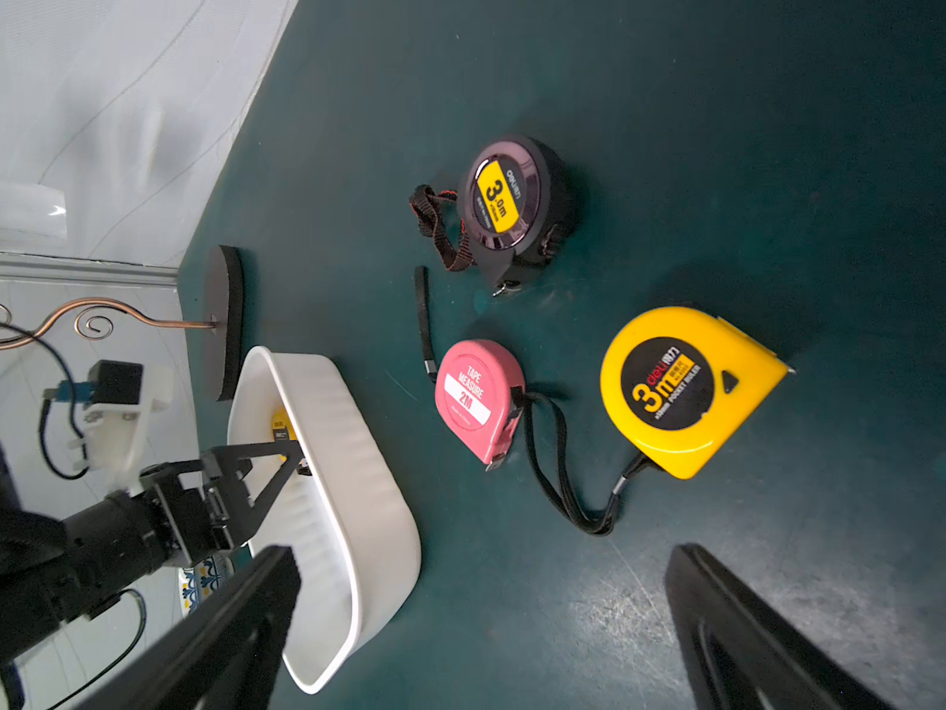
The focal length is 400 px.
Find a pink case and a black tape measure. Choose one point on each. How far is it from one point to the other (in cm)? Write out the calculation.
Pink case: pixel (478, 376), depth ≈ 23.5 cm
Black tape measure: pixel (517, 198), depth ≈ 19.4 cm
Gap in the image plane ≈ 8.5 cm
Depth gap = 23.5 − 19.4 = 4.1 cm
Total distance = √(gap in the image plane² + depth gap²) = √(8.5² + 4.1²) = 9.4 cm
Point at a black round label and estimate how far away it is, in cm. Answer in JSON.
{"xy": [667, 376], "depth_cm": 15.3}
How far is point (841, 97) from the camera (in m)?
0.143
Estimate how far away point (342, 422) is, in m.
0.330
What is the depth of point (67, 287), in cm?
71.1
